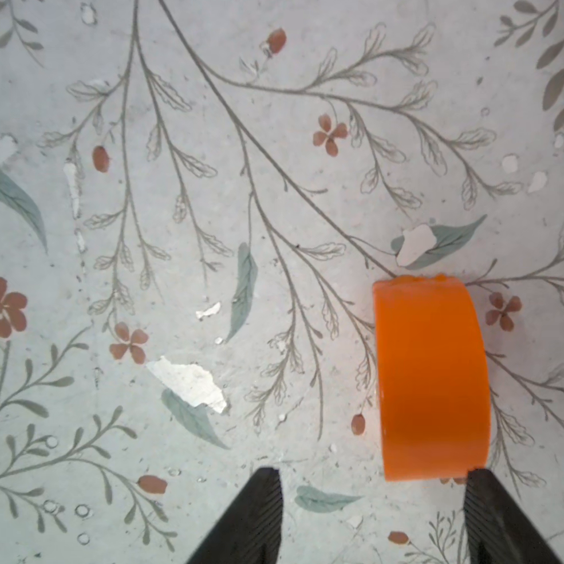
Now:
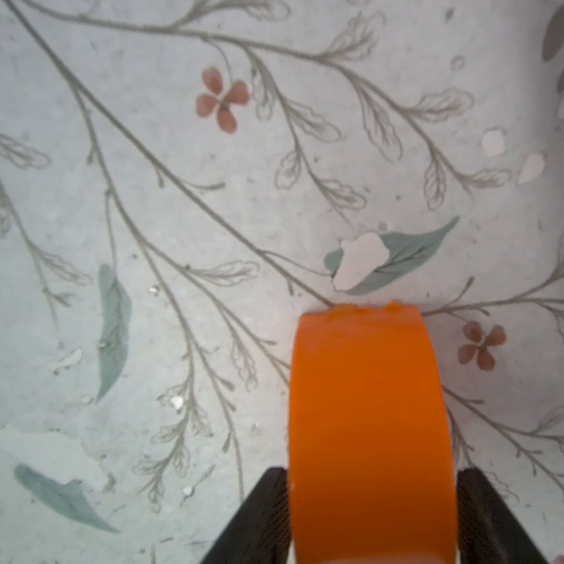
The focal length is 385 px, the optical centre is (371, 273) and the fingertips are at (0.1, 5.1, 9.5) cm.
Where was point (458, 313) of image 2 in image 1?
[485, 285]
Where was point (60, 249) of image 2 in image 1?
[216, 231]
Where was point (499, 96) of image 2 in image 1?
[513, 133]
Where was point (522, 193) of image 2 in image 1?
[531, 199]
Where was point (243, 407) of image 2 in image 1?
[327, 352]
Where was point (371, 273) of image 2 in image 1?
[423, 254]
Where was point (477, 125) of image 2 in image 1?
[499, 152]
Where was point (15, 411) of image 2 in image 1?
[169, 347]
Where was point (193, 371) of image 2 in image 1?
[294, 322]
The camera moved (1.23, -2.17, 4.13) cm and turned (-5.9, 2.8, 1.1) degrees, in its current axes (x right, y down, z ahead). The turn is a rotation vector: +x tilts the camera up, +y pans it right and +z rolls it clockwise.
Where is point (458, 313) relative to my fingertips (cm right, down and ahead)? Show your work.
Match in image 1: (485, 285)
Lens distortion: small
Corrected for the turn = (485, 285) rotated by (5.9, -2.8, -1.1) degrees = (465, 243)
Shift in y = 243 - 313 = -70 px
Pixels from centre = 243 - 273 = -30 px
Depth = (focal length * move down - pixels from centre * move ahead) / shift = (385 * (-2.17) - (-30) * 4.13) / (-70) = (-835.45 - (-123.9)) / (-70) = -711.55 / (-70) = 10.2 cm
Right of the camera = (x - centre x) * depth / focal length = (458 - 371) * 10.2 / 385 = 2.3 cm
Down from the camera = (y - centre y) * depth / focal length = (313 - 273) * 10.2 / 385 = 1.1 cm
From the fingertips = (right, down, depth) - fingertips = (2.3, 1.1, 10.2) - (0.1, 5.1, 9.5) = (2.2, -4.0, 0.7) cm
Is that point where the fingertips would close? no
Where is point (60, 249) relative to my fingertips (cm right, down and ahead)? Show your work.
Match in image 1: (216, 231)
Lens distortion: small
Corrected for the turn = (216, 231) rotated by (5.9, -2.8, -1.1) degrees = (190, 192)
Shift in x = 190 - 60 = 130 px
Pixels from centre = 190 - 371 = -181 px
Depth = (focal length * move right - pixels from centre * move ahead) / shift = (385 * 1.23 - (-181) * 4.13) / 130 = (473.55 - (-747.53)) / 130 = 1221.08 / 130 = 9.4 cm
Right of the camera = (x - centre x) * depth / focal length = (60 - 371) * 9.4 / 385 = -7.6 cm
Down from the camera = (y - centre y) * depth / focal length = (249 - 273) * 9.4 / 385 = -0.6 cm
From the fingertips = (right, down, depth) - fingertips = (-7.6, -0.6, 9.4) - (0.1, 5.1, 9.5) = (-7.7, -5.7, -0.1) cm
Is that point where the fingertips would close? no
